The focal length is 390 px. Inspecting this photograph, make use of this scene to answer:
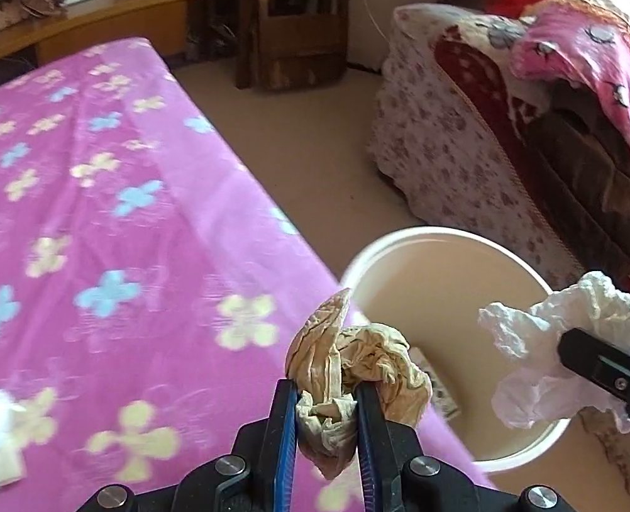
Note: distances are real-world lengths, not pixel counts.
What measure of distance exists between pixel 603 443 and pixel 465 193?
638mm

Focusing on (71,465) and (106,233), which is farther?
(106,233)

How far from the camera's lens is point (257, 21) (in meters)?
1.12

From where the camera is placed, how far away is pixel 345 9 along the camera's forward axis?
1248 mm

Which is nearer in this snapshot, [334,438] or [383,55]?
[334,438]

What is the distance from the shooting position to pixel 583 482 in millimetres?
558

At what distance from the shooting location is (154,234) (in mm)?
263

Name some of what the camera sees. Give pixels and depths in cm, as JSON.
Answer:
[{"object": "purple flowered tablecloth", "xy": [110, 155], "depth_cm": 32.4}, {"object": "crumpled tan paper wad", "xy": [356, 368], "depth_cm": 11.6}, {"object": "cream bin", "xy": [456, 249], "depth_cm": 42.8}]

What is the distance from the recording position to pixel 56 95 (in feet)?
1.36

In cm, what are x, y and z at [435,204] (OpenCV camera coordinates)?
(28.0, -12.6, 87.5)

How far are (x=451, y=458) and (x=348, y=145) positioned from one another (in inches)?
42.15

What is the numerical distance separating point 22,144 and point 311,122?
99.8cm

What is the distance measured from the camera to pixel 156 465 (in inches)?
6.45

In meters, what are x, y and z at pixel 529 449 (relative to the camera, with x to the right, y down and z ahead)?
(0.187, 0.163, 0.269)

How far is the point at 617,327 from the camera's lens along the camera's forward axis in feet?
0.43

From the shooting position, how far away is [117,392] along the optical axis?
0.612ft

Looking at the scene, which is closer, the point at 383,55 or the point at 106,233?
the point at 106,233

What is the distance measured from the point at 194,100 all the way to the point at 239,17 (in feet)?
1.12
